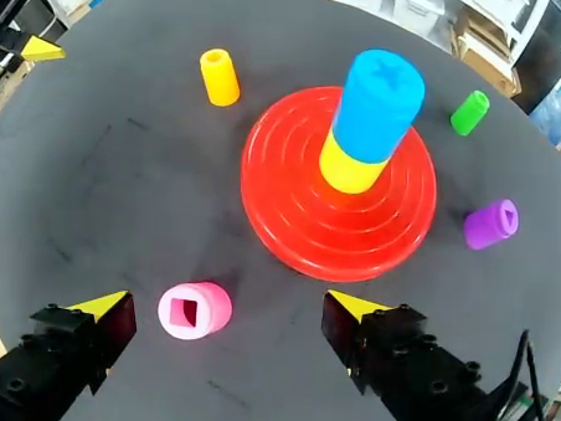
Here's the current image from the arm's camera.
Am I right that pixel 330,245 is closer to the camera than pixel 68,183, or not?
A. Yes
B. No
A. Yes
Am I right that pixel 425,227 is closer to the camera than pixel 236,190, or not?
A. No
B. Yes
B. Yes
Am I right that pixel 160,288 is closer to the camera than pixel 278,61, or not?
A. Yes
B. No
A. Yes
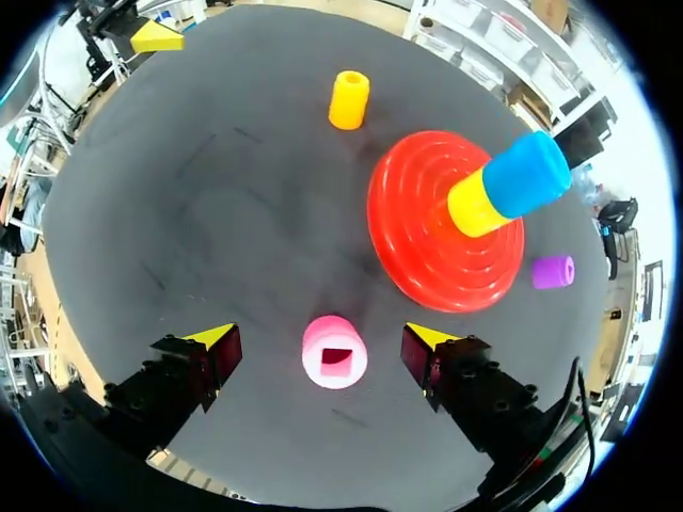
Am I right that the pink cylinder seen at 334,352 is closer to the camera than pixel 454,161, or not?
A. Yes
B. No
A. Yes
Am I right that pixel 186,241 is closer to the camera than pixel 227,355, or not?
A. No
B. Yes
A. No
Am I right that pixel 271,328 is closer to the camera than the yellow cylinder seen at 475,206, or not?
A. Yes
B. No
B. No
